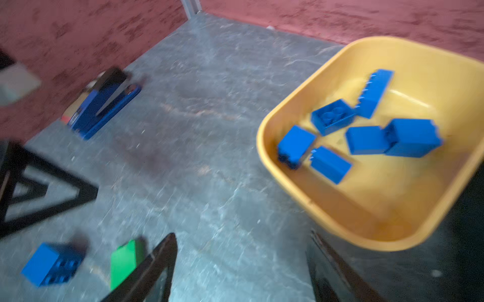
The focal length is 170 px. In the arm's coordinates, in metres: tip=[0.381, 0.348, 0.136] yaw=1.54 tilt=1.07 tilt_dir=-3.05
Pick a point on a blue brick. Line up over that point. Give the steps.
Blue brick: pixel (328, 162)
Spot straight below the gripper: (259, 256)
Offset right in the image ≈ 0.088 m
Offset up in the image ≈ 0.083 m
Image right, in the arm's axes = (cos(yaw), sin(yaw)) = (cos(1.54), sin(1.54)) = (0.031, 1.000)
Image up, in the arm's axes = (-sin(yaw), cos(yaw)) = (-1.000, 0.031)
Move = offset right × image right + offset up × image up = 0.088 × (0.031, 1.000) + 0.083 × (-1.000, 0.031) = (-0.080, 0.091) m
Goal = tip + move = (0.381, 0.348) + (-0.080, 0.091) = (0.301, 0.439) m
Length of the move = √((-0.080)² + 0.091²) = 0.121 m
Lined up already (within 0.02 m)? 0.121 ≥ 0.02, so no
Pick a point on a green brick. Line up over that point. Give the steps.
Green brick: pixel (128, 256)
Spot straight below the gripper: (259, 256)
Offset right in the image ≈ -0.155 m
Offset up in the image ≈ 0.001 m
Image right, in the arm's axes = (cos(yaw), sin(yaw)) = (cos(1.54), sin(1.54)) = (0.031, 1.000)
Image up, in the arm's axes = (-sin(yaw), cos(yaw)) = (-1.000, 0.031)
Move = offset right × image right + offset up × image up = -0.155 × (0.031, 1.000) + 0.001 × (-1.000, 0.031) = (-0.006, -0.155) m
Goal = tip + move = (0.381, 0.348) + (-0.006, -0.155) = (0.375, 0.193) m
Length of the move = √((-0.006)² + (-0.155)²) = 0.155 m
Lined up already (within 0.02 m)? 0.155 ≥ 0.02, so no
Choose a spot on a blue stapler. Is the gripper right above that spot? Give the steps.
Blue stapler: pixel (96, 110)
Spot straight below the gripper: (259, 256)
Offset right in the image ≈ -0.308 m
Offset up in the image ≈ 0.240 m
Image right, in the arm's axes = (cos(yaw), sin(yaw)) = (cos(1.54), sin(1.54)) = (0.031, 1.000)
Image up, in the arm's axes = (-sin(yaw), cos(yaw)) = (-1.000, 0.031)
Move = offset right × image right + offset up × image up = -0.308 × (0.031, 1.000) + 0.240 × (-1.000, 0.031) = (-0.250, -0.301) m
Goal = tip + move = (0.381, 0.348) + (-0.250, -0.301) = (0.131, 0.047) m
Length of the move = √((-0.250)² + (-0.301)²) = 0.391 m
Lined up (within 0.02 m)? 0.391 ≥ 0.02, so no
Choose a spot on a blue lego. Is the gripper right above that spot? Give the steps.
Blue lego: pixel (380, 78)
Spot straight below the gripper: (259, 256)
Offset right in the image ≈ 0.188 m
Offset up in the image ≈ 0.195 m
Image right, in the arm's axes = (cos(yaw), sin(yaw)) = (cos(1.54), sin(1.54)) = (0.031, 1.000)
Image up, in the arm's axes = (-sin(yaw), cos(yaw)) = (-1.000, 0.031)
Move = offset right × image right + offset up × image up = 0.188 × (0.031, 1.000) + 0.195 × (-1.000, 0.031) = (-0.189, 0.194) m
Goal = tip + move = (0.381, 0.348) + (-0.189, 0.194) = (0.192, 0.542) m
Length of the move = √((-0.189)² + 0.194²) = 0.271 m
Lined up (within 0.02 m)? 0.271 ≥ 0.02, so no
